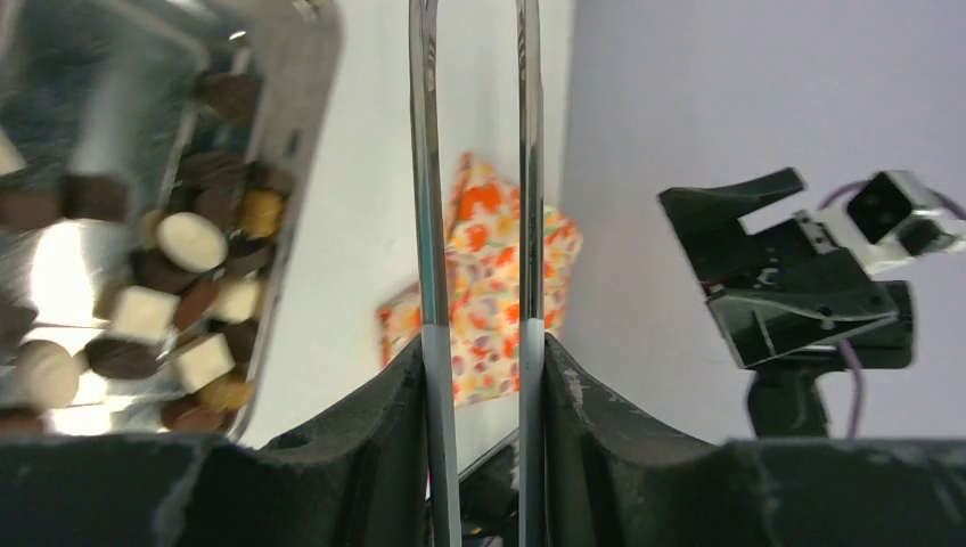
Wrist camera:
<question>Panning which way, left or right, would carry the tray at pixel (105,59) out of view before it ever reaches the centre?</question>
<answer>right</answer>
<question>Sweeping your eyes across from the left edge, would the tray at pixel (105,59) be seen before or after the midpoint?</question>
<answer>before</answer>
